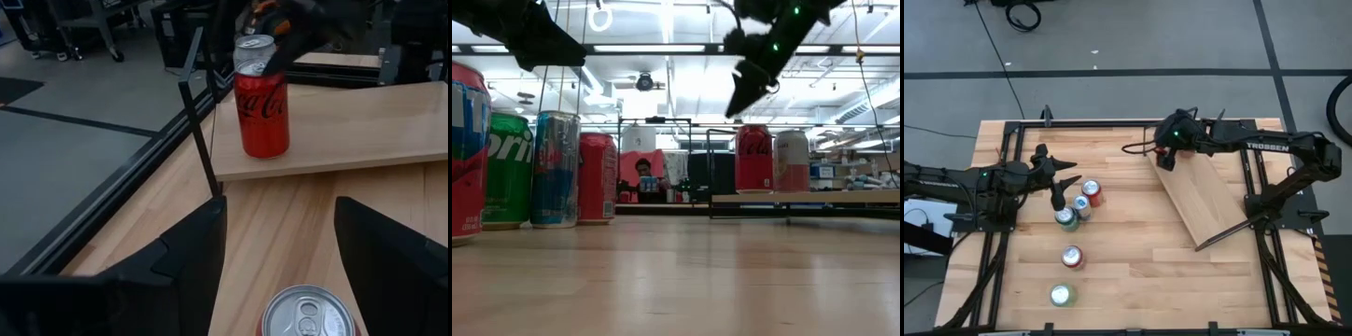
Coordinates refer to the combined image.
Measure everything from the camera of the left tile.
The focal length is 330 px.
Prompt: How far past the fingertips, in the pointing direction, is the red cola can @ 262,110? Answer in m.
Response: 0.301

